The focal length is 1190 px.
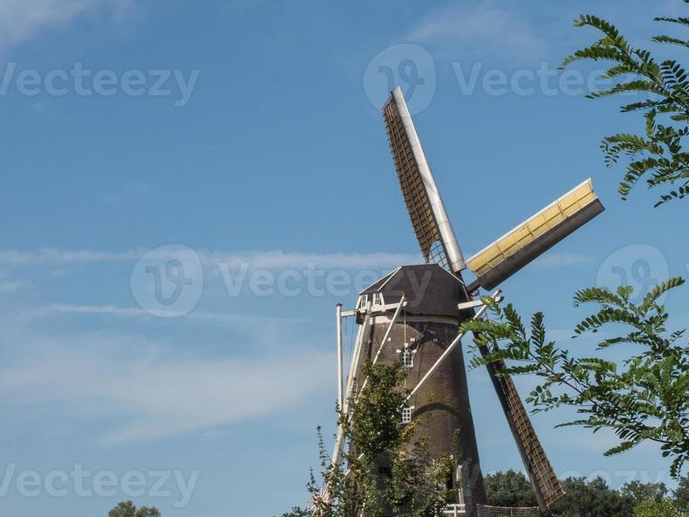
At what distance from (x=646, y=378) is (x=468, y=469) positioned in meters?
39.7

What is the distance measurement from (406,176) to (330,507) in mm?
30735

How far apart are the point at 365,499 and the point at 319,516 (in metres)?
0.78

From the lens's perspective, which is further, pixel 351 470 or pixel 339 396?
pixel 339 396

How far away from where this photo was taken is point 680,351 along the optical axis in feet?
20.1

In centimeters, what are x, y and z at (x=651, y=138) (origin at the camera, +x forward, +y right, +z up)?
(638, 166, 65)

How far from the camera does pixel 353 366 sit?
4211cm

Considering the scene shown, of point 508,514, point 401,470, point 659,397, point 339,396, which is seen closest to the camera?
point 659,397

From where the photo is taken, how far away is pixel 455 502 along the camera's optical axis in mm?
42577

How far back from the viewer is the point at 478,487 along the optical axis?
46.3m

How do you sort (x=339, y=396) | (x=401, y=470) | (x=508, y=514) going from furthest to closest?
(x=508, y=514)
(x=339, y=396)
(x=401, y=470)

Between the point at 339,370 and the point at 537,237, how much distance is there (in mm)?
9232

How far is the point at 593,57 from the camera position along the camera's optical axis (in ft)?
20.2

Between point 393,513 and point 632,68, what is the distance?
11521mm

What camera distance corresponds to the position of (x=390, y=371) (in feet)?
57.7

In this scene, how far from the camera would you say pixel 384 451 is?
17.1 meters

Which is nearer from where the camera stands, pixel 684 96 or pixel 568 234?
pixel 684 96

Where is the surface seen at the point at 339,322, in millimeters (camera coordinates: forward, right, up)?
(43102, -169, -2310)

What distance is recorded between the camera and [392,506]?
16713 millimetres

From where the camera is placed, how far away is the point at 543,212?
44706 millimetres

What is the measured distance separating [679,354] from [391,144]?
4203 centimetres

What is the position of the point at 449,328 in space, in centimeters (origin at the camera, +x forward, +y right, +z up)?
(4378, 388, -258)

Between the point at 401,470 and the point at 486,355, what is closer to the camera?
the point at 486,355
